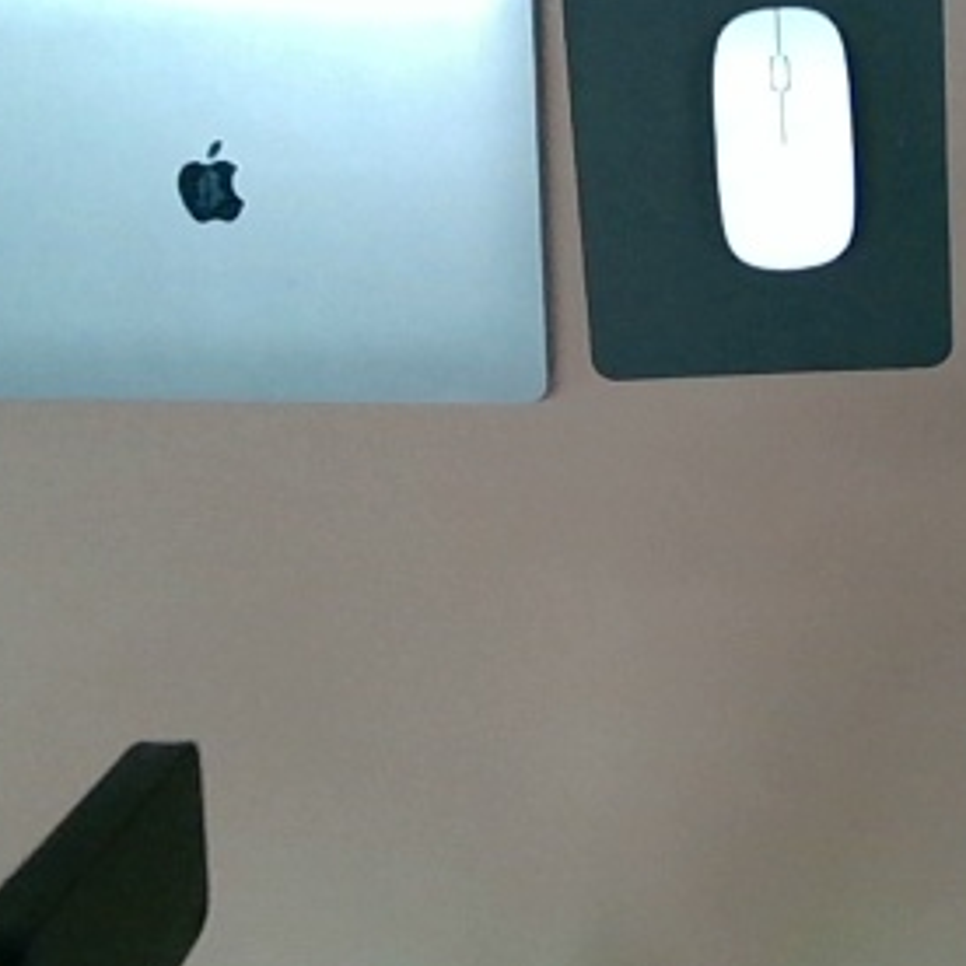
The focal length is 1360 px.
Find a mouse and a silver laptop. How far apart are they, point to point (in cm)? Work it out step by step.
Mouse: pixel (782, 61), depth ≈ 57.3 cm
Silver laptop: pixel (204, 166), depth ≈ 61.3 cm
Difference in the image plane ≈ 26.1 cm
Depth difference = 61.3 − 57.3 = 4.0 cm
Total distance = √(difference in the image plane² + depth difference²) = √(26.1² + 4.0²) = 26.4 cm
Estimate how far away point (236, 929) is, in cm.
70.9
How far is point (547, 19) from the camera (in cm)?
59.3
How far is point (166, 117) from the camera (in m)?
0.610
